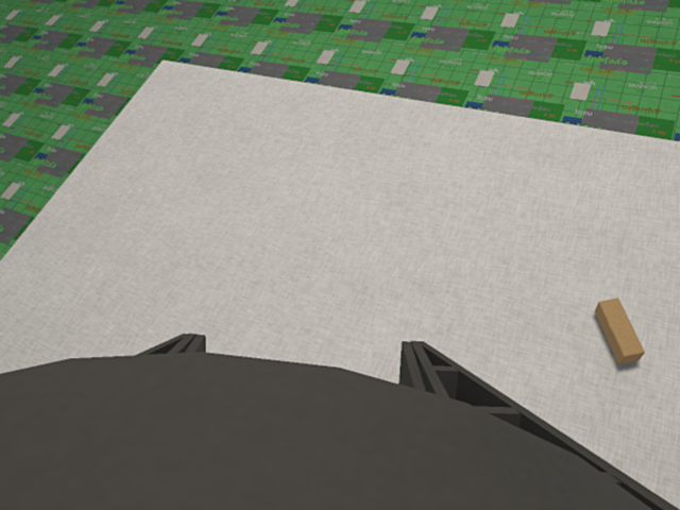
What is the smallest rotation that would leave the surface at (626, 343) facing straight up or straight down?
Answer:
1°
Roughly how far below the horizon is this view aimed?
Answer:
57°
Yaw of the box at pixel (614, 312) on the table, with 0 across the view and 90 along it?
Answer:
82°
